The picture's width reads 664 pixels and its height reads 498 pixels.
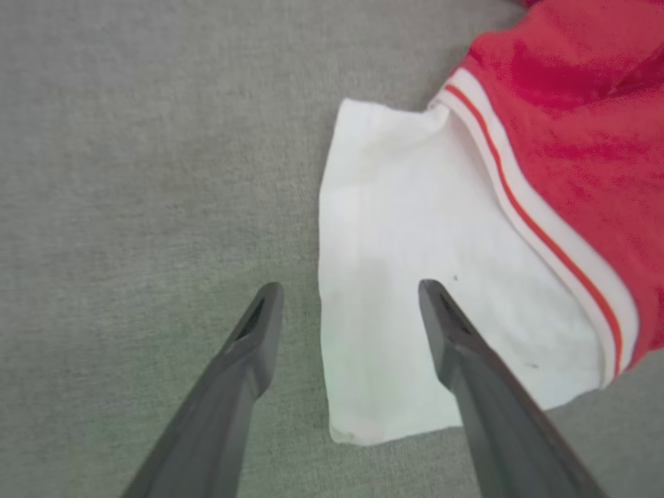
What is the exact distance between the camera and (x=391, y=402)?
141mm

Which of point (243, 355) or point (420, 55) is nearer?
point (243, 355)

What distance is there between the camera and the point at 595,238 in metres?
0.145

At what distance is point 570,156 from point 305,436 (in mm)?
172

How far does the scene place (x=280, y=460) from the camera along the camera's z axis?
0.137 metres

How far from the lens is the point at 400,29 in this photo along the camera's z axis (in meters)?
0.158

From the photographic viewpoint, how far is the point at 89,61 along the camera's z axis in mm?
149

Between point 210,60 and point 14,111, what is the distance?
0.085 m

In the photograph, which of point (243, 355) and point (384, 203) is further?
point (384, 203)

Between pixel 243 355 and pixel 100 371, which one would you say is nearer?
pixel 243 355

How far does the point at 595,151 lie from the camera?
0.494 feet

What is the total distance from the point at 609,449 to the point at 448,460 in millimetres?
80

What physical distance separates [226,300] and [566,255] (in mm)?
147

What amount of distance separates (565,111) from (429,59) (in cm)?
7.0

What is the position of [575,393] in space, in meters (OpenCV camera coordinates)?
(0.110, 0.066, 0.145)

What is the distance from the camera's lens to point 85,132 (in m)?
0.143

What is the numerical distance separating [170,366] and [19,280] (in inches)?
2.69

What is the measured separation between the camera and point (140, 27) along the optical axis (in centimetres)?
15.2

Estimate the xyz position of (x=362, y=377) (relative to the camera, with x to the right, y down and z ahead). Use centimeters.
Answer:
(1.2, 5.3, 14.1)

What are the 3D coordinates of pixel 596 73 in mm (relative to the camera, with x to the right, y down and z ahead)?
(123, -82, 144)

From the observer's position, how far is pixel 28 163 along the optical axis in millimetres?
140
